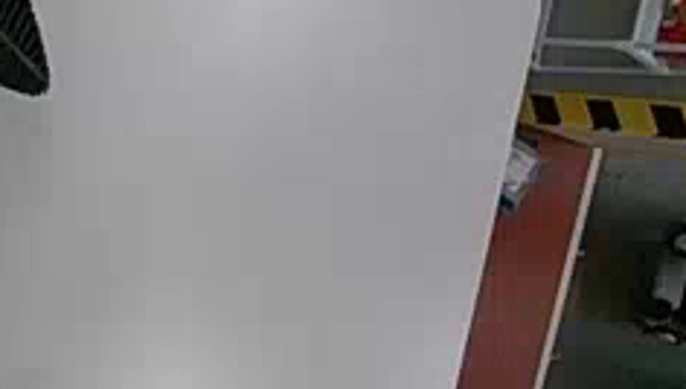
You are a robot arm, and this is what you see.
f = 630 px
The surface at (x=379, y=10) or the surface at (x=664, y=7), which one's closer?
The surface at (x=379, y=10) is in front.

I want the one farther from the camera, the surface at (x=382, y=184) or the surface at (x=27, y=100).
The surface at (x=382, y=184).

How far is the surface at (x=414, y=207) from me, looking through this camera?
It's about 17.9 inches away.

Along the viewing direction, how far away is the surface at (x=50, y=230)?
Roughly 10.2 inches from the viewpoint.

